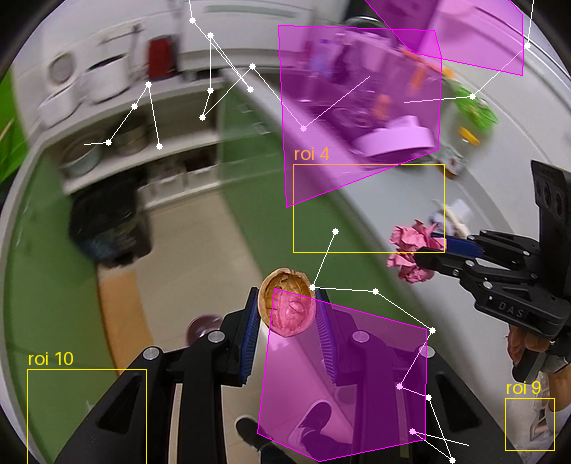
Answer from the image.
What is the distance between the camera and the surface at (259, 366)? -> It's roughly 0.908 m from the lens.
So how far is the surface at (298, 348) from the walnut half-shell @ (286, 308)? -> I'd say 1.004 m.
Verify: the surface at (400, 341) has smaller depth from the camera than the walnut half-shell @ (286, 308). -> no
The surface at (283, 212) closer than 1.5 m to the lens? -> yes
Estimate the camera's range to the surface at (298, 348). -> 0.991 m.
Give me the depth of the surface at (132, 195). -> Depth: 0.829 m.
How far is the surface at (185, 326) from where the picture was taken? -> It's 0.931 m away.
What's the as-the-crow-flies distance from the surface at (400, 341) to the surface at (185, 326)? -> I'd say 0.946 m.
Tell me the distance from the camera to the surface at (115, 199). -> Depth: 0.791 m.
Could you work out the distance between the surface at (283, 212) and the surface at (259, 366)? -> My estimate is 0.729 m.
